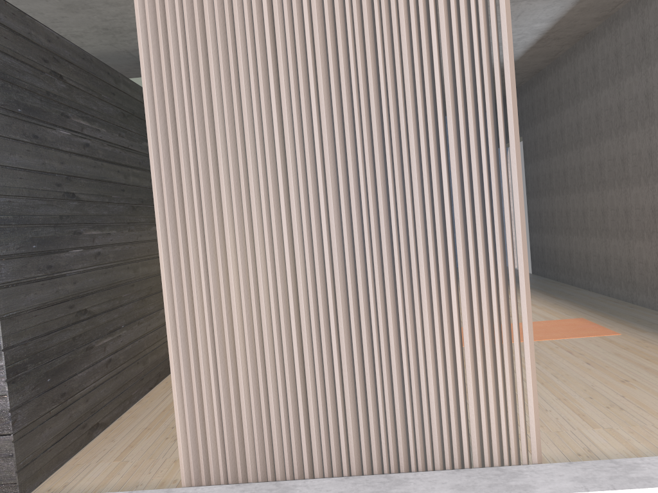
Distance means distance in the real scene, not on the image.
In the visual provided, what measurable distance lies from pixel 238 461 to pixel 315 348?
0.43 m

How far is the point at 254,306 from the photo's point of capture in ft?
5.71

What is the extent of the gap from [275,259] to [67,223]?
1.68 meters

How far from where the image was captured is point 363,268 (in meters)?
1.74

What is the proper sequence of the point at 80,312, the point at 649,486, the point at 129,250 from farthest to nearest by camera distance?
the point at 129,250 > the point at 80,312 > the point at 649,486

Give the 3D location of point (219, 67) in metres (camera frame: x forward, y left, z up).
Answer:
(1.73, 0.33, 0.54)

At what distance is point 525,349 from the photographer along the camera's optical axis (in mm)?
1719

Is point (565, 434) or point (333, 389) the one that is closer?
point (333, 389)

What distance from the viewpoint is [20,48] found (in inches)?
103

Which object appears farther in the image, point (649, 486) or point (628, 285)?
point (628, 285)

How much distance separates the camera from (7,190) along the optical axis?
7.97ft

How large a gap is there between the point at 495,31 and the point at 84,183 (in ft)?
7.78

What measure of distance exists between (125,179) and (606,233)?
15.6 feet

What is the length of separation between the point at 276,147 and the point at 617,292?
5.16 m

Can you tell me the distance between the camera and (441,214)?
172cm

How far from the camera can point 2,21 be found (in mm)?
2498

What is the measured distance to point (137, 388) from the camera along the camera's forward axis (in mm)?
3632

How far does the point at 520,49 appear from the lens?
6354 mm

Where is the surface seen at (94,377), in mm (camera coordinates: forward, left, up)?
(3073, 1263, -705)

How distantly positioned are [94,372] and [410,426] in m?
2.02

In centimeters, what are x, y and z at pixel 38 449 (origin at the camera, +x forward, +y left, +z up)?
(250, 127, -89)

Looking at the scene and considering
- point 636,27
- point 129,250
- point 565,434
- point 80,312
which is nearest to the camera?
point 565,434

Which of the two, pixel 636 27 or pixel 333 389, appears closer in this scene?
pixel 333 389
